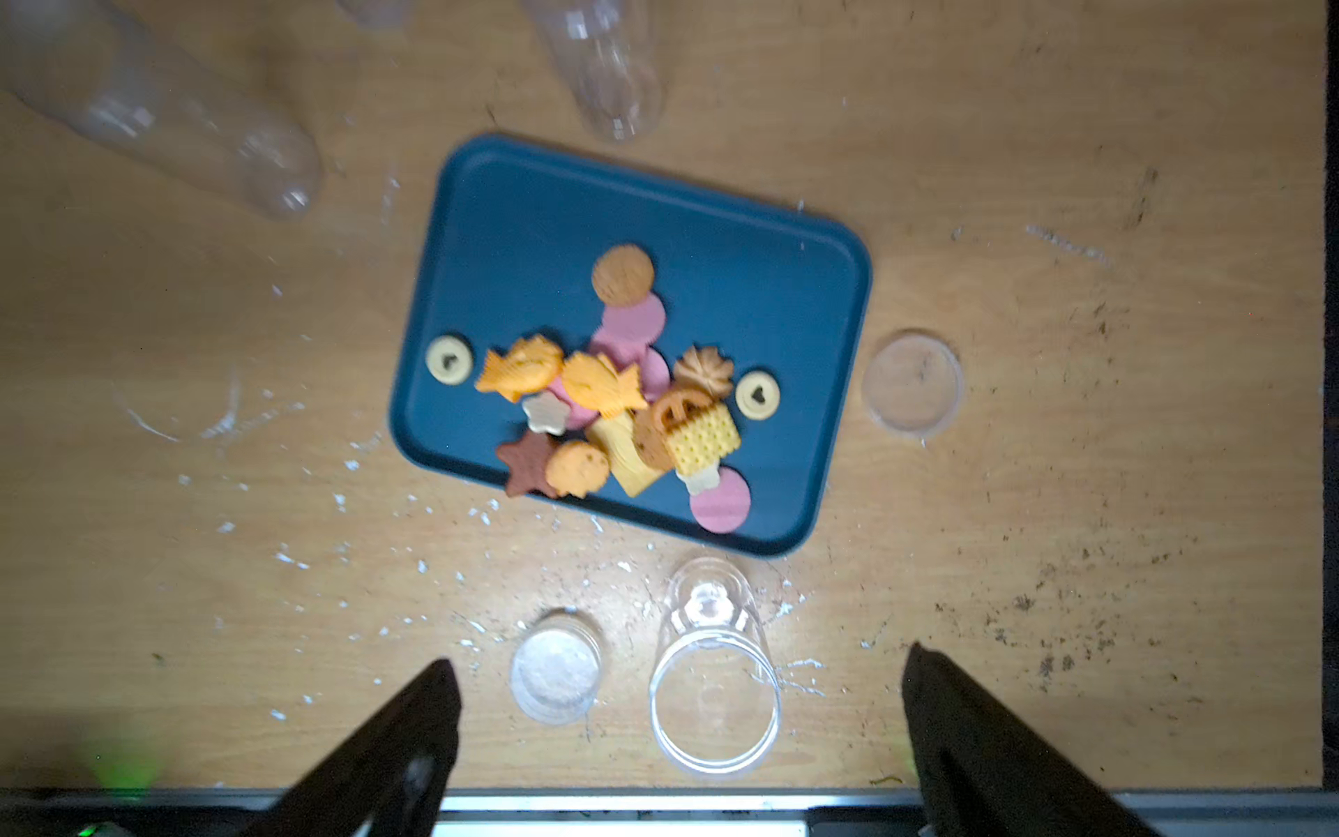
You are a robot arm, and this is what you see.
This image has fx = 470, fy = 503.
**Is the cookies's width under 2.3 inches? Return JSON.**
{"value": true}

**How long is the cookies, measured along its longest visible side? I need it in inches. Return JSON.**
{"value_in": 2.4}

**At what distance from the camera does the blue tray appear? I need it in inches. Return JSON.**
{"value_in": 13.2}

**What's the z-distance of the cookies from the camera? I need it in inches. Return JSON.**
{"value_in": 12.3}

